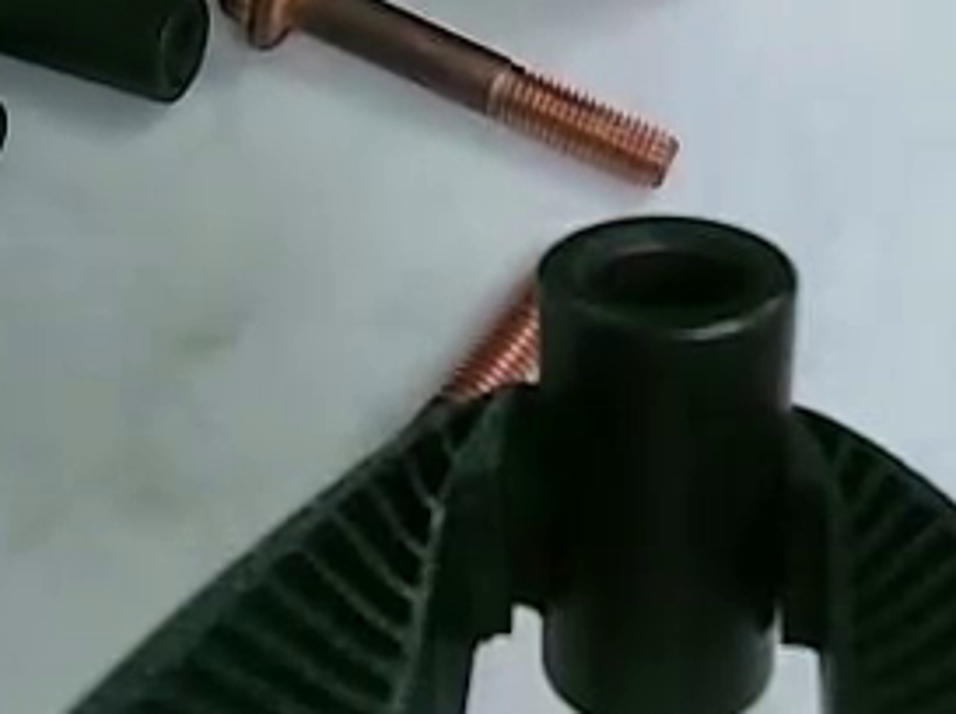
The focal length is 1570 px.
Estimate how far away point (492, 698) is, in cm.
22.1
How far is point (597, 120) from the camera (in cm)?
24.7
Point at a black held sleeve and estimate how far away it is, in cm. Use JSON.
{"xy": [670, 358], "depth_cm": 11.9}
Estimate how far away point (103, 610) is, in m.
0.222
